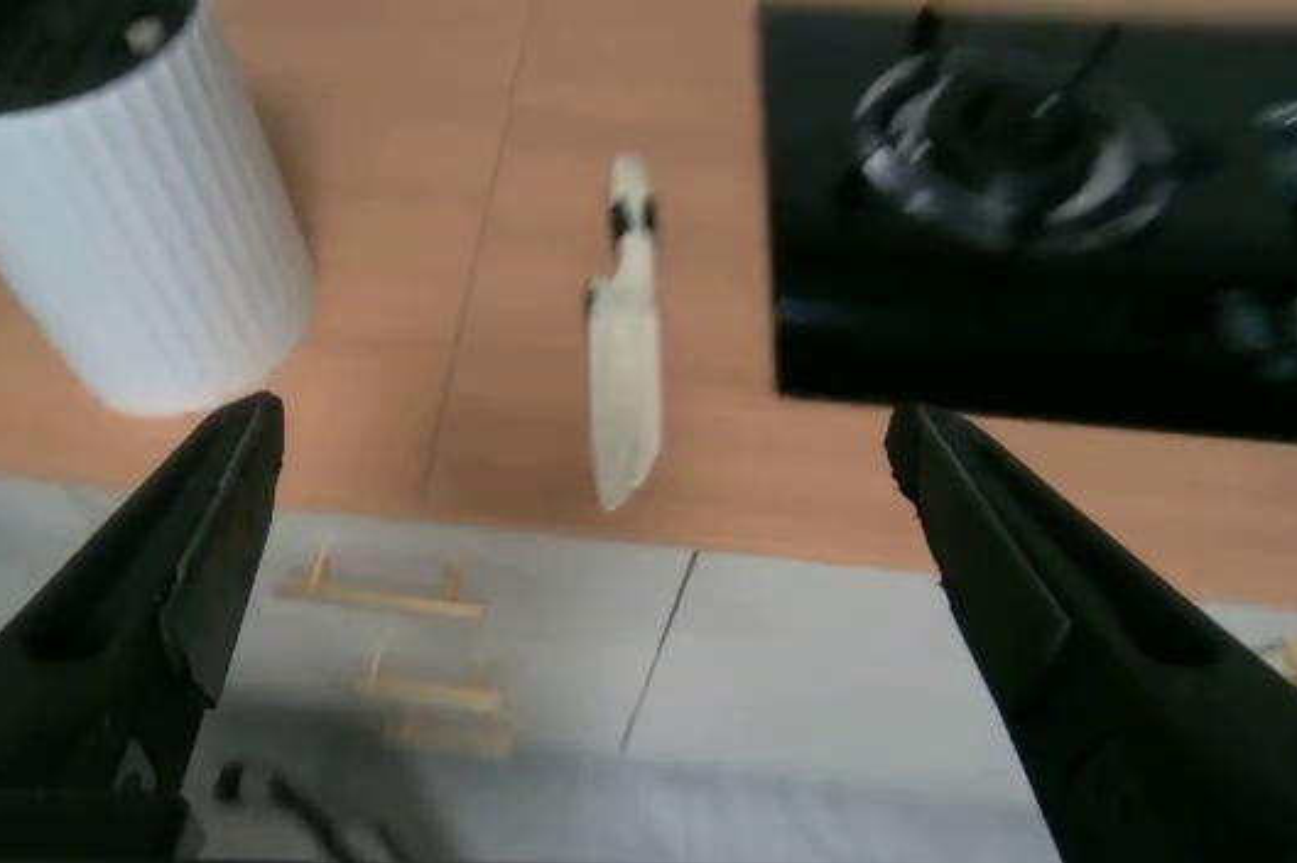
Input: The knife at pixel (626,368) — how wide is it in reality in cm? Tell me briefly.
Output: Roughly 4.3 centimeters.
Input: I need to know which of the holder at pixel (121,209) and the knife at pixel (626,368) is farther from the camera. Tell me briefly.
Output: The knife sits farther back.
